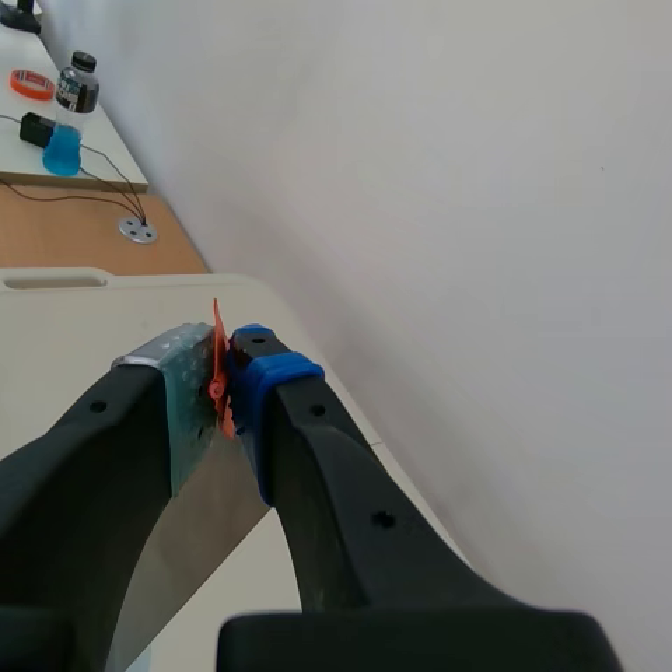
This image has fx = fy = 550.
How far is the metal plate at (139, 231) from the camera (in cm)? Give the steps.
Real span ≈ 7.4 cm
Opposite edges: (119, 223), (157, 238)
Apparent span = sqrt((157 - 119)^2 + (238 - 223)^2) = 41 px
Depth = focal length * real span / apparent span = 550 * 7.4 / 41 = 99.3 cm
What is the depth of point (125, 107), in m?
1.230
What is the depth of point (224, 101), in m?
0.960
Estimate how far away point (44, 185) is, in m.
1.008
